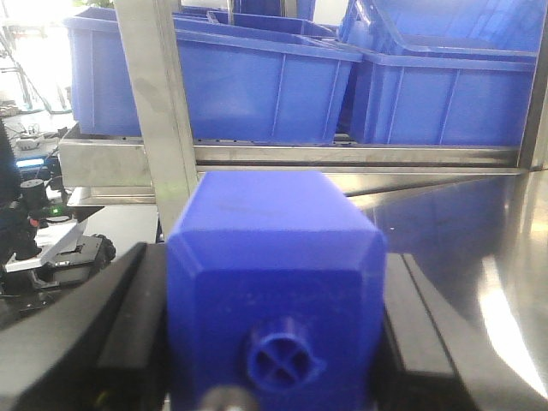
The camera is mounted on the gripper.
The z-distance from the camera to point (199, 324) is 3.0 in.
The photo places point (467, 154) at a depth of 28.9 in.
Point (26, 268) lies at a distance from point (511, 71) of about 48.8 in.
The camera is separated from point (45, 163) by 56.0 in.
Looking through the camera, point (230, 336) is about 3.0 in away.
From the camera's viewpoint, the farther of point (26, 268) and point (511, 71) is point (26, 268).
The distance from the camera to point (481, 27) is 39.4 in.
